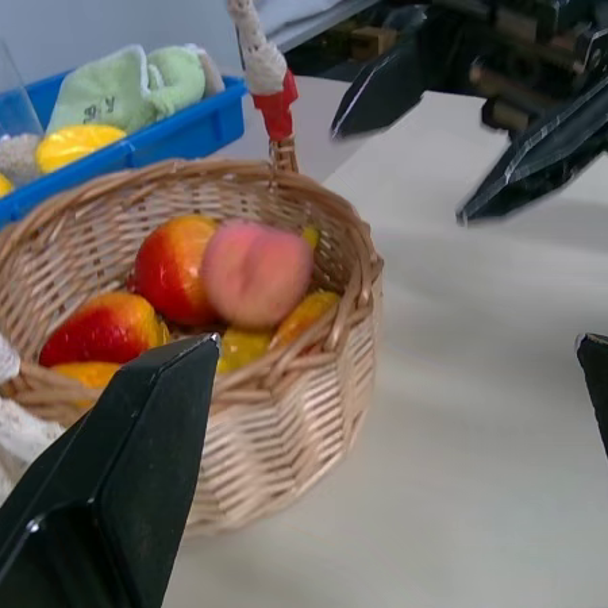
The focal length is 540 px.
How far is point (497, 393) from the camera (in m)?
0.317
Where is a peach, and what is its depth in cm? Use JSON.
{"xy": [256, 269], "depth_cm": 28.2}
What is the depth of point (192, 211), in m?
0.350
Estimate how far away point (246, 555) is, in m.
0.250
